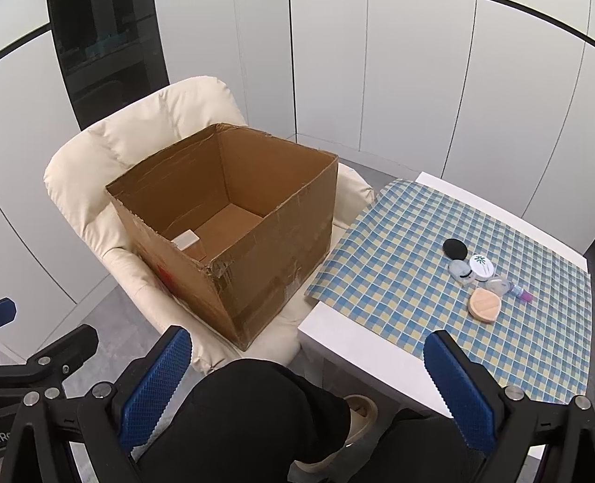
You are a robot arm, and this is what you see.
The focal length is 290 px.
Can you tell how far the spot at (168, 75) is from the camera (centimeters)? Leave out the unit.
86.8
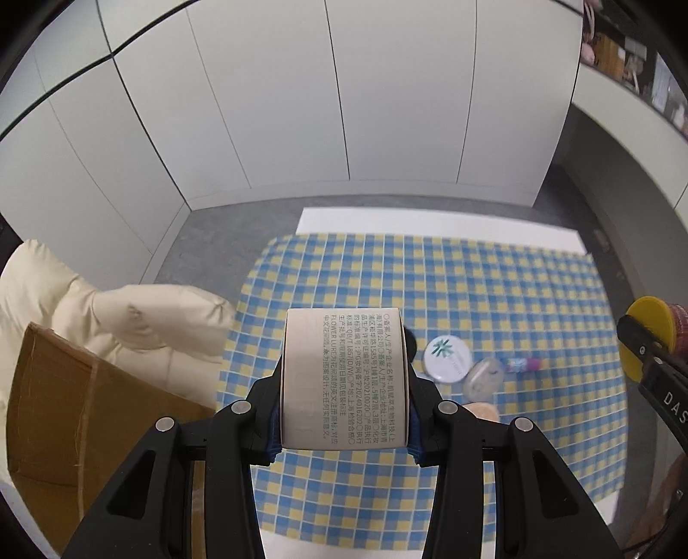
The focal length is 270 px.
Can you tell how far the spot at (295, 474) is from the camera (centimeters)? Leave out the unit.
24.0
